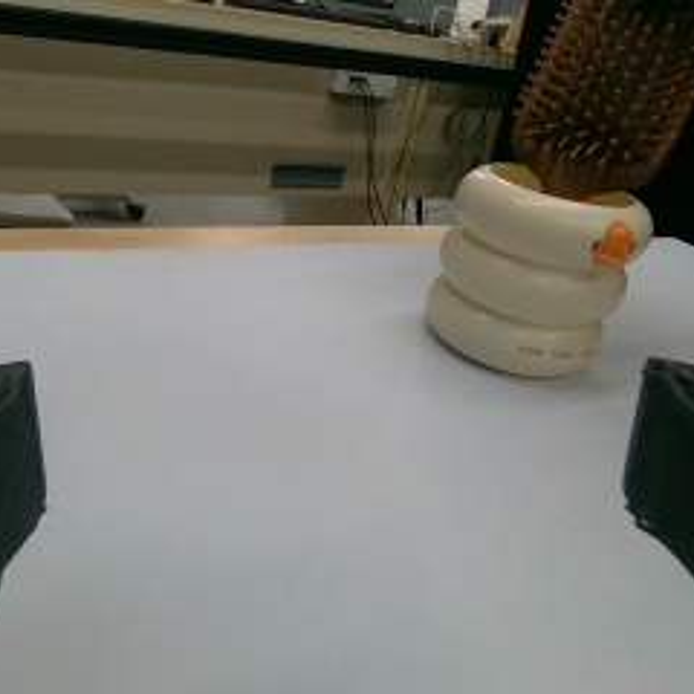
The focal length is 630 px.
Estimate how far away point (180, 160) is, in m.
1.487
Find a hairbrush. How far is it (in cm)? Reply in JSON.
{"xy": [611, 88], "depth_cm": 32.5}
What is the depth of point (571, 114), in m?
0.334
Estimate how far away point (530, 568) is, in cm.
22.6
